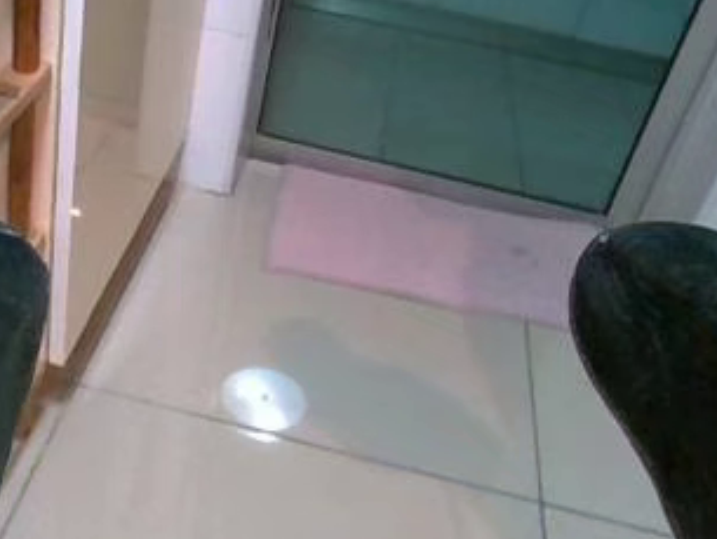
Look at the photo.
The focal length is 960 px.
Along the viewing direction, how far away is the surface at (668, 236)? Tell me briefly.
Roughly 9.6cm.
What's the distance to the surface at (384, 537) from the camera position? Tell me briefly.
104.4cm, roughly.
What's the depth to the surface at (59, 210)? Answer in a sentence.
It's about 89.7cm away.
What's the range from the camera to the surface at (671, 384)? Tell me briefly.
Estimated at 8.9cm.
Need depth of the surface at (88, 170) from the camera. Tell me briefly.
Estimated at 92.3cm.
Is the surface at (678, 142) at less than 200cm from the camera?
Yes.
